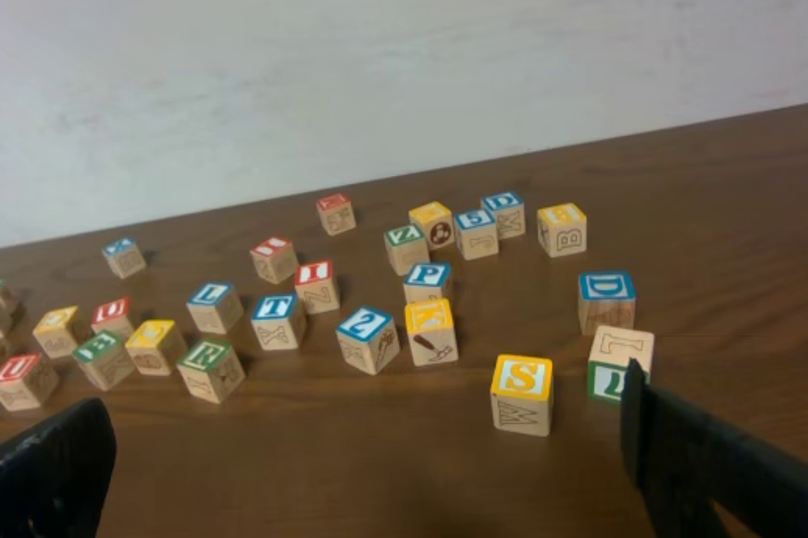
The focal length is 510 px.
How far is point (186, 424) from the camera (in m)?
0.340
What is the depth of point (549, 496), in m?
0.248
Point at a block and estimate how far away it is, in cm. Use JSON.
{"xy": [523, 375], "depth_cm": 27.7}
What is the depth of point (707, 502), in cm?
8.1
